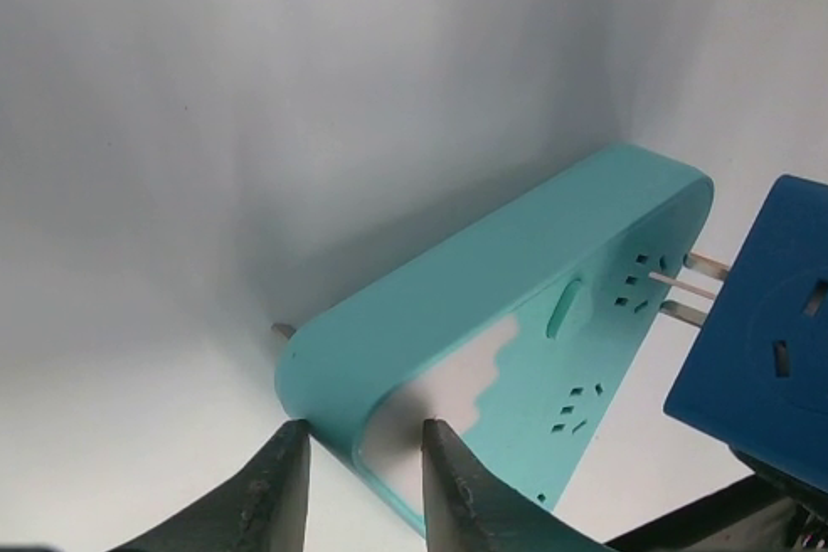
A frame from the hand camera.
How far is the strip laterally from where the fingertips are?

Right 31 millimetres

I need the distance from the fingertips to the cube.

~97 millimetres

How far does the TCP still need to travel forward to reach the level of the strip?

~19 millimetres

